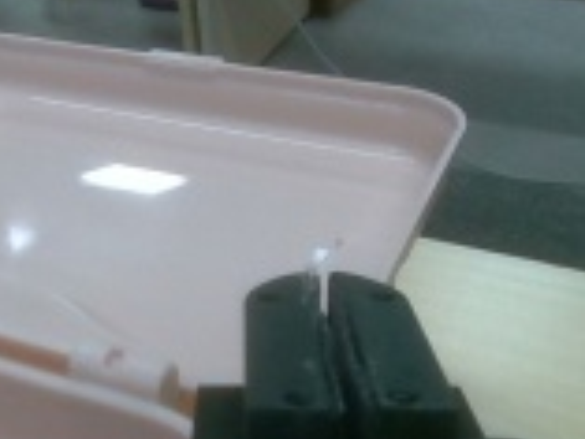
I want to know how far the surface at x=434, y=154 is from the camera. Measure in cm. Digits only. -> 26.7
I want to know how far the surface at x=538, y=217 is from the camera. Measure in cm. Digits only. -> 146.3
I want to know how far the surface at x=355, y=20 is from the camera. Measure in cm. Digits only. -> 216.3
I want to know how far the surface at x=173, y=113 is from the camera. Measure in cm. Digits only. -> 30.3
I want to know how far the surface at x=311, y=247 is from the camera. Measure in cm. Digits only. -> 23.0
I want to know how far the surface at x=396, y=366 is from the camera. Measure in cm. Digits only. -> 8.4
